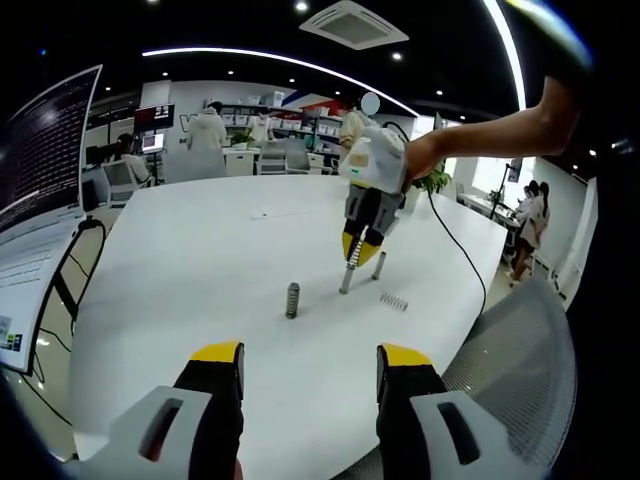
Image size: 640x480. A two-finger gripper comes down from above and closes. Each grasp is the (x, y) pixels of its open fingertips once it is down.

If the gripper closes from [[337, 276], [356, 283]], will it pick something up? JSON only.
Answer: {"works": true}

